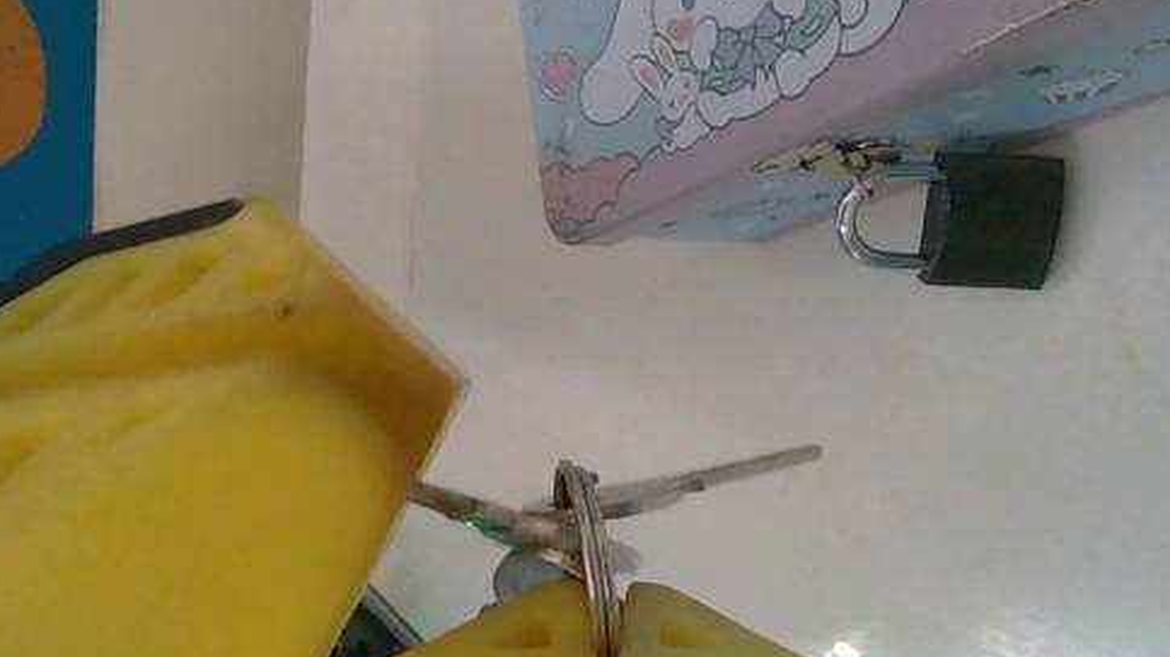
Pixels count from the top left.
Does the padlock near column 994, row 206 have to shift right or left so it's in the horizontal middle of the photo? Left
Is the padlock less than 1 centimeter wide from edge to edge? No
